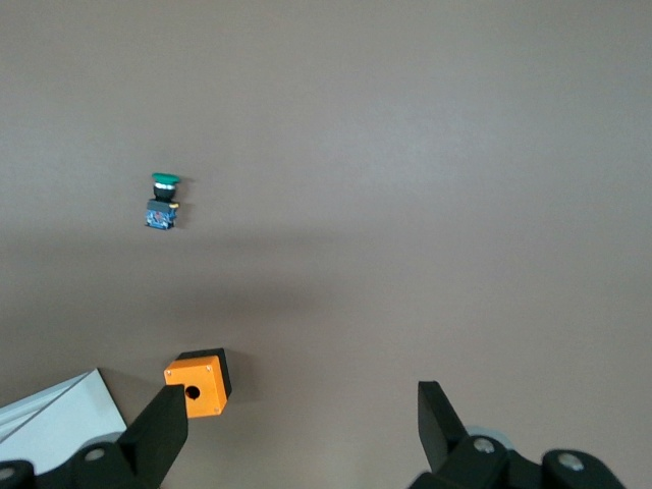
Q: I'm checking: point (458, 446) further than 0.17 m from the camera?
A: no
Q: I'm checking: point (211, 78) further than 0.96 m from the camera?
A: no
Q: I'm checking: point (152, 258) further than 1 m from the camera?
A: no
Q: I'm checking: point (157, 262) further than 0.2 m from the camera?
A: yes
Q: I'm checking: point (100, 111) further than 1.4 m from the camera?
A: no
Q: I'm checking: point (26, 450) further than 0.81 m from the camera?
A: no
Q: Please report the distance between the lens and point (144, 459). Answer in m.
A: 0.116
